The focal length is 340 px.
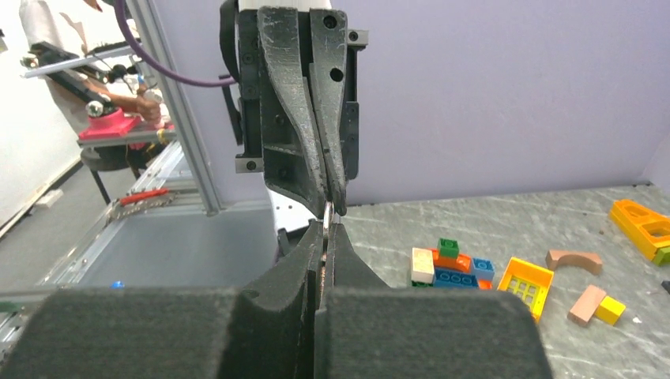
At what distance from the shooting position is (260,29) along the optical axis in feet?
0.590

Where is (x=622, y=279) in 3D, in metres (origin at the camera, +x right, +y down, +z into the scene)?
(0.460, 0.149, 0.554)

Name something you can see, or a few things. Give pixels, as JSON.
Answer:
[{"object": "thin silver keyring", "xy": [326, 212]}]

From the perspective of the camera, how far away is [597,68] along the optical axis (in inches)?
25.92

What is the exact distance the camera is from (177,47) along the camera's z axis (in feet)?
2.035

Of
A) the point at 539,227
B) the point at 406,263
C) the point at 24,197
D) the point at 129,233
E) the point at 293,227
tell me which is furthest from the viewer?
the point at 24,197

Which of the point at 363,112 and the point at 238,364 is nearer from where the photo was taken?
the point at 238,364

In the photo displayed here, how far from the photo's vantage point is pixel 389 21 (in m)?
0.607

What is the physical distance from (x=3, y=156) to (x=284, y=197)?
2698mm

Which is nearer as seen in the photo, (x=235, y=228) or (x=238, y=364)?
(x=238, y=364)

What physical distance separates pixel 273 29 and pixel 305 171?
0.080 meters

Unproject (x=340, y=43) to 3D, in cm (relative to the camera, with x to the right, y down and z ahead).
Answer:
(0.0, -8.0, 18.9)

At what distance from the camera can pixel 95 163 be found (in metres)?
1.372

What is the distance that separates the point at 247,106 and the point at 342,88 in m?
0.061

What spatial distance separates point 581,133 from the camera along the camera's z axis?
0.735m

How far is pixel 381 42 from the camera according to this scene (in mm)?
626

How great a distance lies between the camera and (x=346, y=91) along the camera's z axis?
0.216 metres

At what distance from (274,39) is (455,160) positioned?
0.653 m
